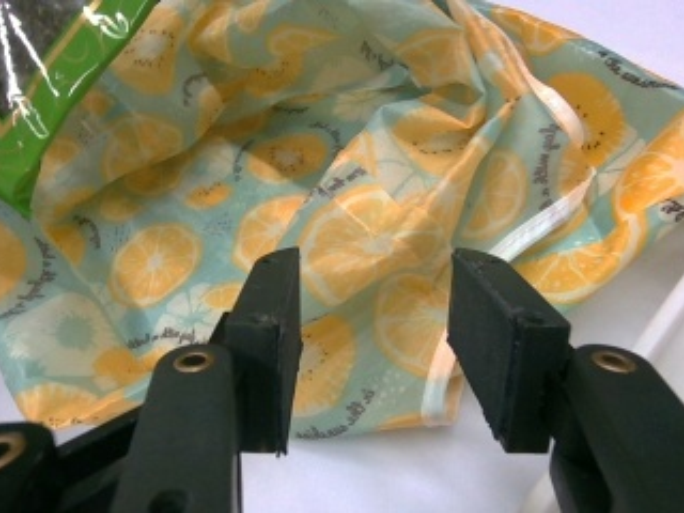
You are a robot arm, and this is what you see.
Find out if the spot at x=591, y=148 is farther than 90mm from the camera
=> yes
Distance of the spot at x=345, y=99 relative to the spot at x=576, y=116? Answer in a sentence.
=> The distance is about 138mm.
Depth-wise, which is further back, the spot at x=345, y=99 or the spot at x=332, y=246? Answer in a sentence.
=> It's the spot at x=345, y=99.
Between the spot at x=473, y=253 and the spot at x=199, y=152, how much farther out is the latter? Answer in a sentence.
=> Depth difference is 182mm.
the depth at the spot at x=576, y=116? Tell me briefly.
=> Maybe 186mm.
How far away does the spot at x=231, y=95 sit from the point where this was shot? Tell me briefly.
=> 277mm.
